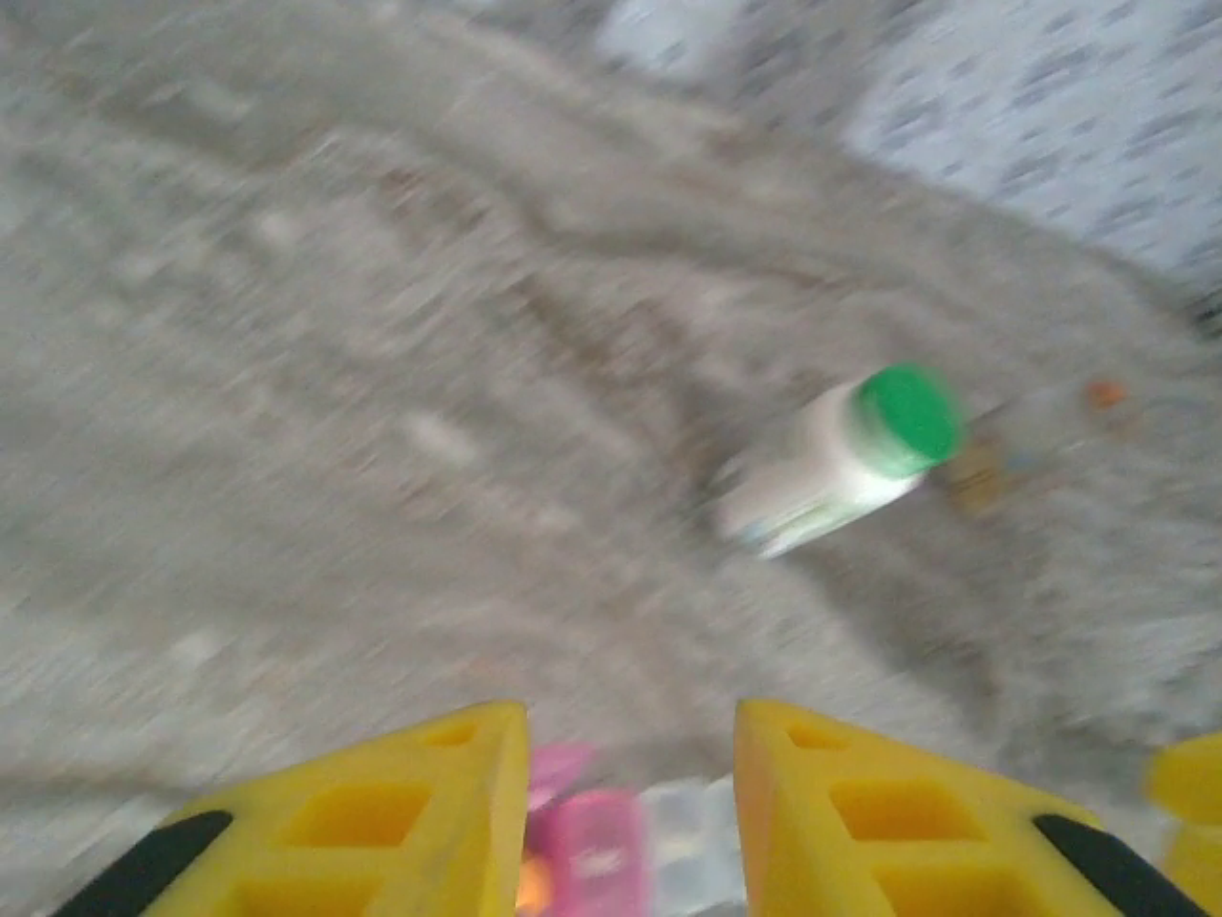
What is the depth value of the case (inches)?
Estimated at 9.7 inches.
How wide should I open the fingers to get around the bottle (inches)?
That'd be about 1.9 inches.
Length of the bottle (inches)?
It's about 4.4 inches long.
